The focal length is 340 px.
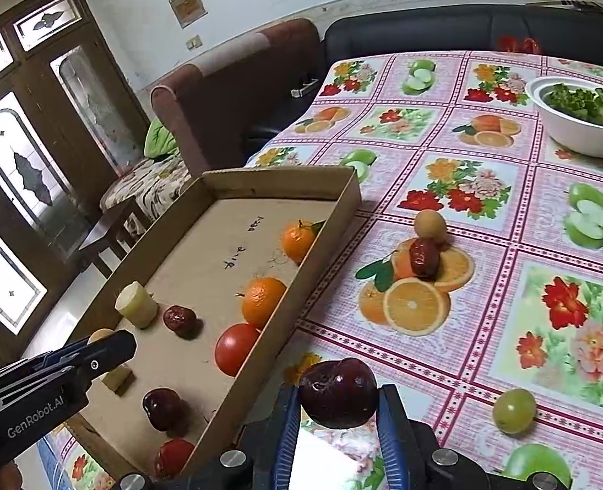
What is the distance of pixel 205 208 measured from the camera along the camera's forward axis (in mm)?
407

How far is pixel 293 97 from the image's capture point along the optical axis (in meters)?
1.56

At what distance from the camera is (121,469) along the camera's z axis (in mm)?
161

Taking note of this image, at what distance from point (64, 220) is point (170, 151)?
1233 millimetres

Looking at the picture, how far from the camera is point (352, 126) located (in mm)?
452

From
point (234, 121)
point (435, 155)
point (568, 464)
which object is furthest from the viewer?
point (234, 121)

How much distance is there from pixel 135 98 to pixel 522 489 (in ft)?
12.03

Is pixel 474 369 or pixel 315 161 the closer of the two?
pixel 474 369

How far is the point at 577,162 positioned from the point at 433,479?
352 mm

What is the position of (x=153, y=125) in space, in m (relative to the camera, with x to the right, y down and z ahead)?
(-1.188, -0.991, 2.432)

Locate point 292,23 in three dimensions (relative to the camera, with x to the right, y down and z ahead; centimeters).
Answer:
(-8.2, -124.3, 159.6)

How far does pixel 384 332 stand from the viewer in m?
0.20

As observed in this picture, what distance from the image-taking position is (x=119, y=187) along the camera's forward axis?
2.35m

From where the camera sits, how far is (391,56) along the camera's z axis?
1.673 feet

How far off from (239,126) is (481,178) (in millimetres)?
1329

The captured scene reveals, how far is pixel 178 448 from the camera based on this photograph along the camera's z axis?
15.9 centimetres

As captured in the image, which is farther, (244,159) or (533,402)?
(244,159)

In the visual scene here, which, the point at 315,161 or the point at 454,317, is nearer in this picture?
the point at 454,317

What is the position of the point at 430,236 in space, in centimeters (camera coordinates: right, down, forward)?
(9.3, -0.8, 23.6)

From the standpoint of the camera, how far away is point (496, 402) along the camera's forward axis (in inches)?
5.30

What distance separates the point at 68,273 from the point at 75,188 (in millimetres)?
751

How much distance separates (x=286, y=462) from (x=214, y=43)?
2.67 m

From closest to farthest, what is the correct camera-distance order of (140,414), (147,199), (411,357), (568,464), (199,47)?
(568,464)
(411,357)
(140,414)
(147,199)
(199,47)
